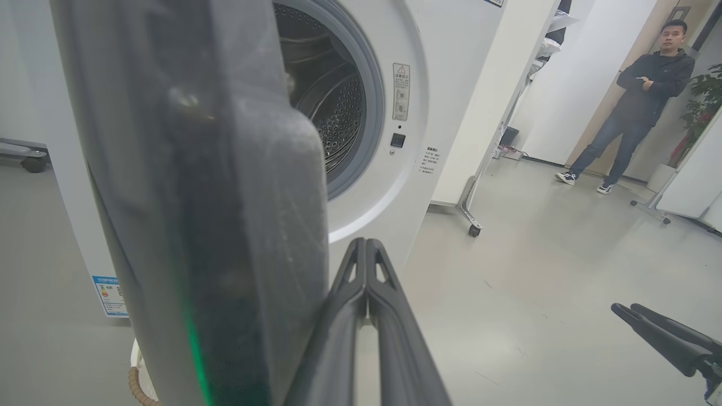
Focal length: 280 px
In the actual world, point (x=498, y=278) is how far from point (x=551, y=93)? About 108.8 in
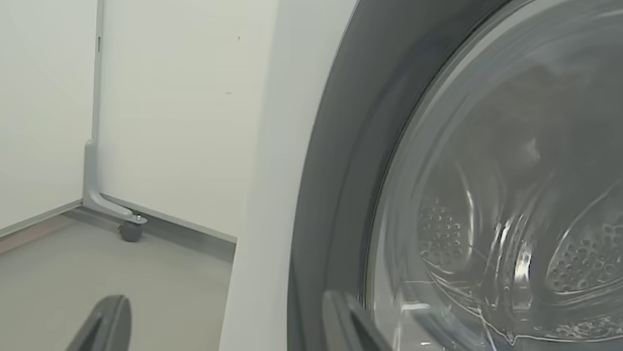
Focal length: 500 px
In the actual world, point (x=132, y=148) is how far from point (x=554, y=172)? About 36.0 in
